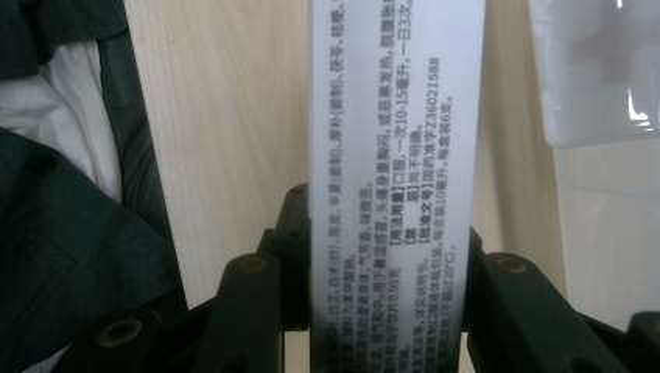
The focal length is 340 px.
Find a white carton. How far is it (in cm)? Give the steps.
Position in the image: (397, 179)
Edges: (308, 185), (472, 187)
Size in the image = sqrt((472 - 308)^2 + (187 - 185)^2) = 164 px
Actual size: about 3.2 cm
Depth = focal length * actual size / size in the image = 340 * 3.2 / 164 = 6.6 cm
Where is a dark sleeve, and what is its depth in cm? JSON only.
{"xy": [70, 233], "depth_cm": 24.9}
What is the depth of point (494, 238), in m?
0.197
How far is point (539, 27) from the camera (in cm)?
13.0
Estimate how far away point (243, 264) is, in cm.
7.3
